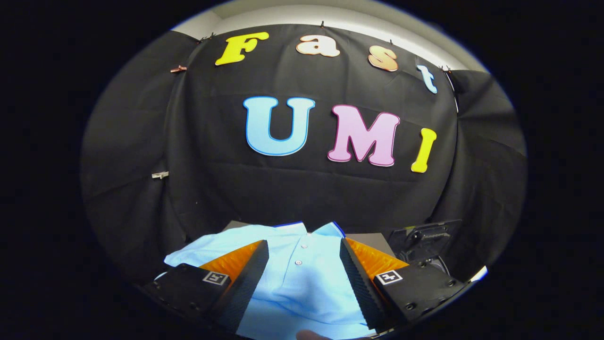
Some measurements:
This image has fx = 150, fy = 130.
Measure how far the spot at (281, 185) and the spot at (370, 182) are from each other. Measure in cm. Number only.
47.2
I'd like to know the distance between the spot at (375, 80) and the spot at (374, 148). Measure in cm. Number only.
44.4
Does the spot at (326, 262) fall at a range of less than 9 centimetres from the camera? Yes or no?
no
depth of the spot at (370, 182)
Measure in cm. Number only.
79.0
